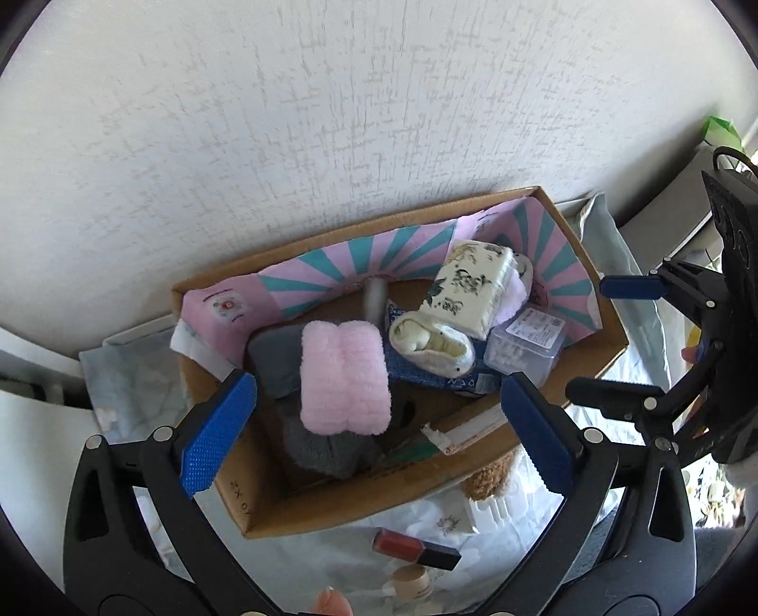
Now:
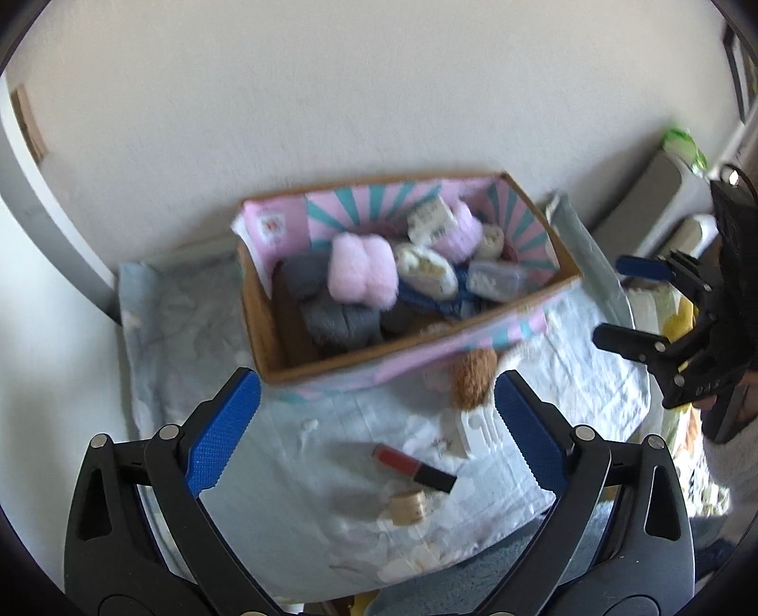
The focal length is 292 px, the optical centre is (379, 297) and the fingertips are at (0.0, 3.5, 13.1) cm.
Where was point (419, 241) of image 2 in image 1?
[428, 309]
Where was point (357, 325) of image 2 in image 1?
[343, 447]
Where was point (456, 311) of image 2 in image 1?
[470, 385]
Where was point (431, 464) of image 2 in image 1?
[435, 542]
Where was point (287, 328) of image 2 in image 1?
[271, 431]
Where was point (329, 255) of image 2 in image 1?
[299, 353]
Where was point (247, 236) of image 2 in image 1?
[189, 340]
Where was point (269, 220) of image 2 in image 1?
[223, 300]
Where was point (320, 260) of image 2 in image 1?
[292, 350]
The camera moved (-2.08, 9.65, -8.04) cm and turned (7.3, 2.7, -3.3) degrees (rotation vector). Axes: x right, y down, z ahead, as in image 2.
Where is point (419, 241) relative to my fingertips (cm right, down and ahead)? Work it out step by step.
Same point in image 1: (428, 309)
Lens distortion: small
Corrected for the turn = (428, 309) rotated by (-7.3, -2.7, 3.3) degrees = (413, 349)
Parallax in y = 349 - 241 = 108 px
Pixels from centre = 349 - 297 = 52 px
Depth = (focal length × move down - pixels from centre × move ahead) / parallax = (292 × 9.65 - 52 × (-8.04)) / 108 = (2817.8 - (-418.08)) / 108 = 3235.88 / 108 = 30.0 cm
Right of the camera ≈ 4.3 cm
Down from the camera ≈ -5.9 cm
From the fingertips = (right, down, depth) - fingertips = (4.3, -5.9, 30.0) - (0.0, 3.5, 13.1) = (4.3, -9.4, 16.9) cm
Is that point where the fingertips would close? no
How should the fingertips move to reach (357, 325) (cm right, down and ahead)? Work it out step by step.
Same point in image 1: (343, 447)
Lens distortion: noticeable, but triangulation still works here
Corrected for the turn = (343, 447) rotated by (-7.3, -2.7, 3.3) degrees = (315, 496)
Parallax in y = 496 - 325 = 171 px
Pixels from centre = 496 - 297 = 199 px
Depth = (focal length × move down - pixels from centre × move ahead) / parallax = (292 × 9.65 - 199 × (-8.04)) / 171 = (2817.8 - (-1599.96)) / 171 = 4417.76 / 171 = 25.8 cm
Right of the camera = (x - centre x) × depth / focal length = (357 - 379) × 25.8 / 292 = -1.9 cm
Down from the camera = (y - centre y) × depth / focal length = (325 - 297) × 25.8 / 292 = 2.5 cm
From the fingertips = (right, down, depth) - fingertips = (-1.9, 2.5, 25.8) - (0.0, 3.5, 13.1) = (-1.9, -1.0, 12.7) cm
Is that point where the fingertips would close? no
